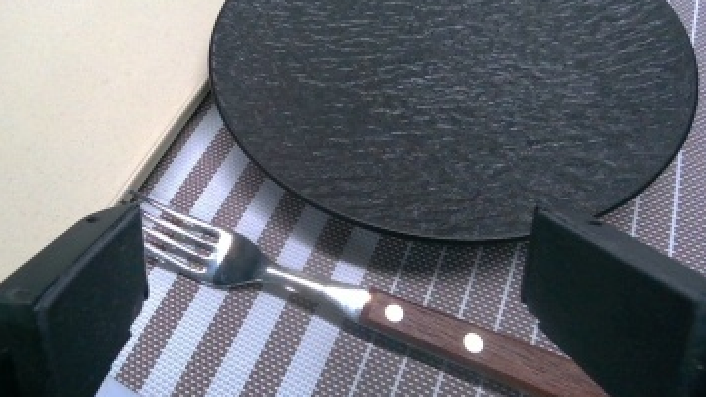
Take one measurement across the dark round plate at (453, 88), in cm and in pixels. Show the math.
Real size ≈ 19.5 cm
Edges: (216, 100), (697, 100)
Size in the image = 697 - 216 = 481 px
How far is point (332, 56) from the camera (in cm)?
21.3
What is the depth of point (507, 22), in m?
0.215
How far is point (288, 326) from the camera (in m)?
0.164
